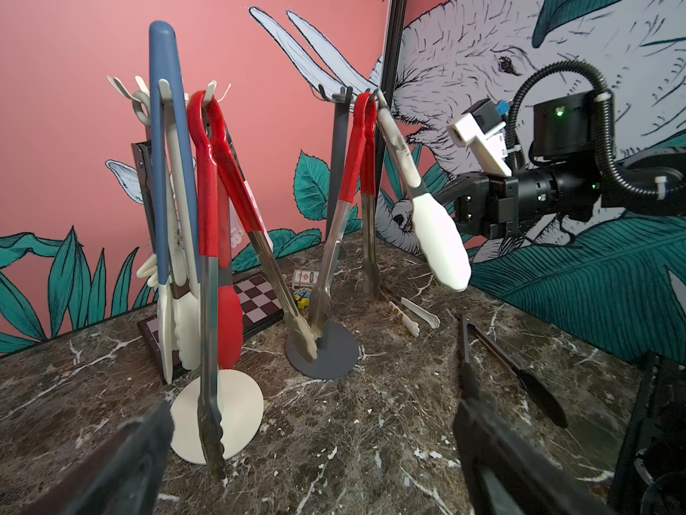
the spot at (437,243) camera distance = 271 millimeters
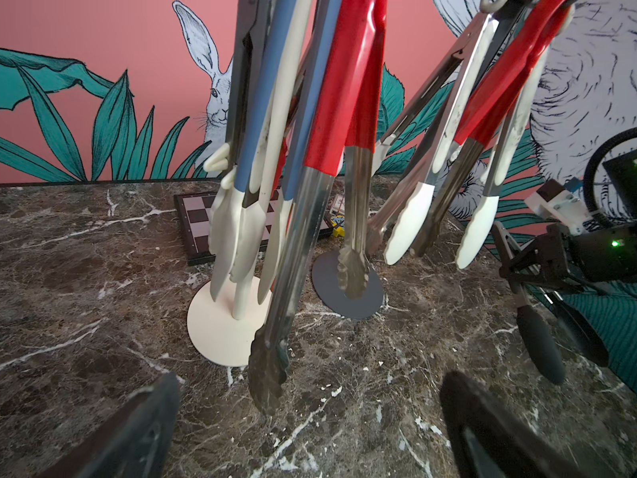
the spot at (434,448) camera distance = 364 millimeters
